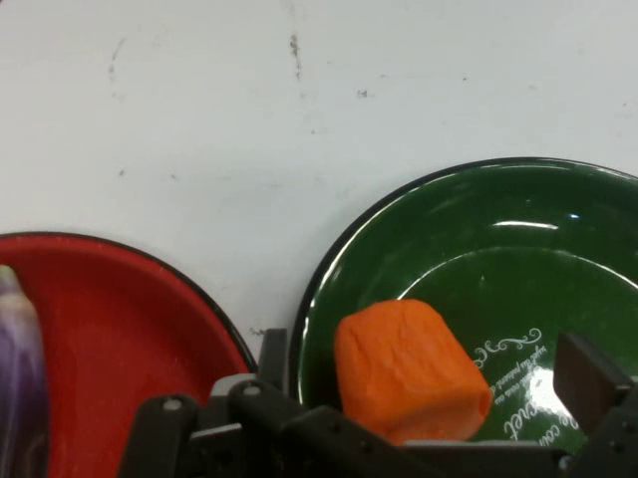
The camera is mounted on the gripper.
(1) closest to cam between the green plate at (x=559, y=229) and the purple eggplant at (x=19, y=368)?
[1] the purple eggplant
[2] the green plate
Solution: 1
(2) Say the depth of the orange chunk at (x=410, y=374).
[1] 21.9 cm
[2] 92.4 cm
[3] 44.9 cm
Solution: 1
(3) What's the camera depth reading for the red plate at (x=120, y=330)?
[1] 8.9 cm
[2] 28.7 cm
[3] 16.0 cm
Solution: 2
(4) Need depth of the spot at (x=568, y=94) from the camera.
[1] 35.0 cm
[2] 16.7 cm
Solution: 1
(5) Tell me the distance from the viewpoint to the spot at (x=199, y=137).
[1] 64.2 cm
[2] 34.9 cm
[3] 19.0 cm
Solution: 2
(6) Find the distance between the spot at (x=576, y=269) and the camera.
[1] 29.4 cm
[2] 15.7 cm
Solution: 1
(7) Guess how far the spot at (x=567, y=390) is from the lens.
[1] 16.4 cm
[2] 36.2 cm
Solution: 1
